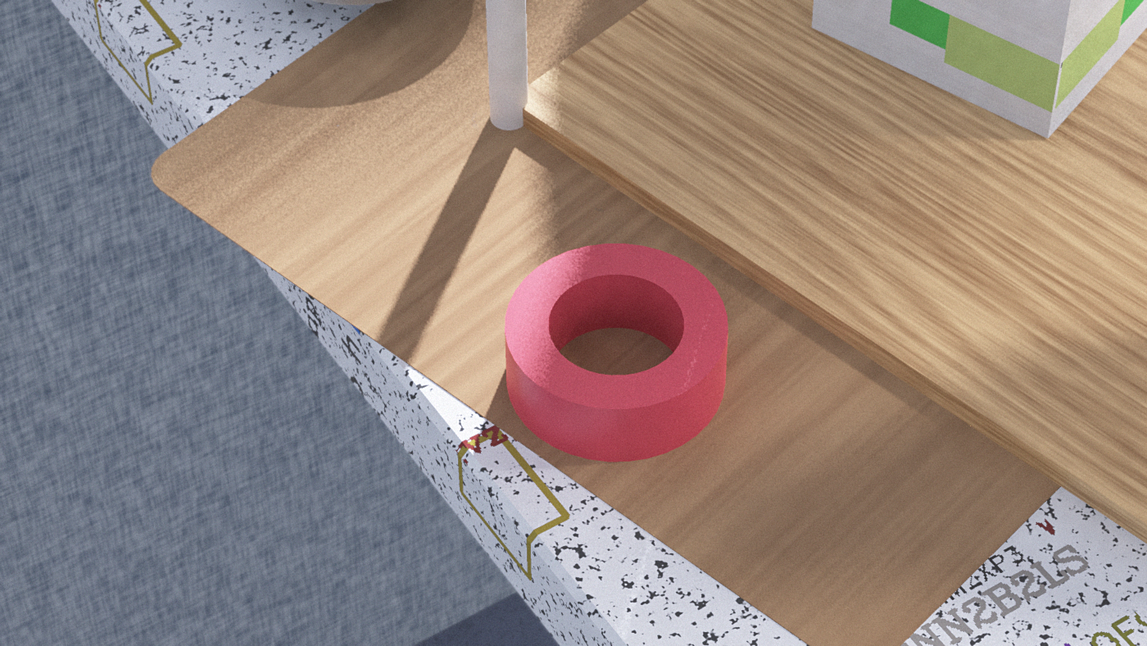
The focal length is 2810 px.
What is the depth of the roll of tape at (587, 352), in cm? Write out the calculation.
Physical size ≈ 5.1 cm
Endpoints: (505, 352), (726, 352)
Apparent size = 726 - 505 = 221 px
Distance = focal length * physical size / apparent size = 2810 * 5.1 / 221 = 64.8 cm
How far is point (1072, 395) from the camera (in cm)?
66.2
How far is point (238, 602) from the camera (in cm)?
161.6
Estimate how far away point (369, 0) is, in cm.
74.6
